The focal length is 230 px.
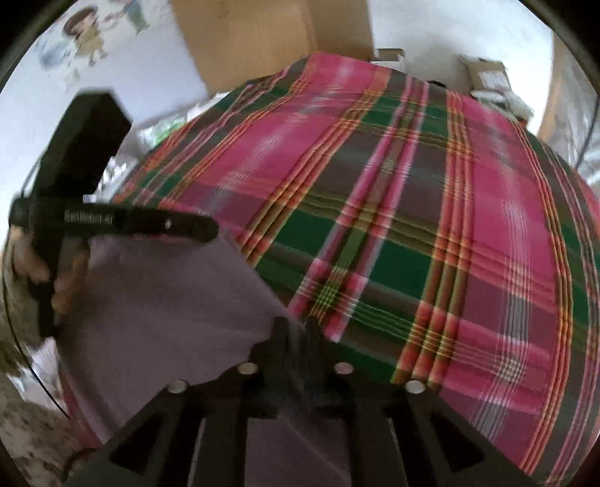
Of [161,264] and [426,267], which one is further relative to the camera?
[161,264]

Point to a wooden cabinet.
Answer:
(270, 41)

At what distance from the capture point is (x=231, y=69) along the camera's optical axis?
0.810m

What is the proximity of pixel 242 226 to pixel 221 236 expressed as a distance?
0.024 meters

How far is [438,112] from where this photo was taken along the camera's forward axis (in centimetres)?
23.9

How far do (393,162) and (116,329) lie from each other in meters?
0.296

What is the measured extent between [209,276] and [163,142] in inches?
13.37

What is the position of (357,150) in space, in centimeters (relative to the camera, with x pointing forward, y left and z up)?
(21.2, -6.2, 11.5)

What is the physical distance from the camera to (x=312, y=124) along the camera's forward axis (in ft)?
0.846

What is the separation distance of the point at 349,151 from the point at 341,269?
0.138 m

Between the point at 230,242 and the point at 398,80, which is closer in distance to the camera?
the point at 230,242

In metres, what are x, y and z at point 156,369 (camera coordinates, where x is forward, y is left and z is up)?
(0.127, 0.099, -0.075)

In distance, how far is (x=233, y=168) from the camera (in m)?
0.239

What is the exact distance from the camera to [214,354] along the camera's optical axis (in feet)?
0.424

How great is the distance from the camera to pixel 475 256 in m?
0.132

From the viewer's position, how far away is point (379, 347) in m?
0.120

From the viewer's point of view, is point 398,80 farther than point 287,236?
Yes

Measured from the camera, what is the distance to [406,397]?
0.060 meters
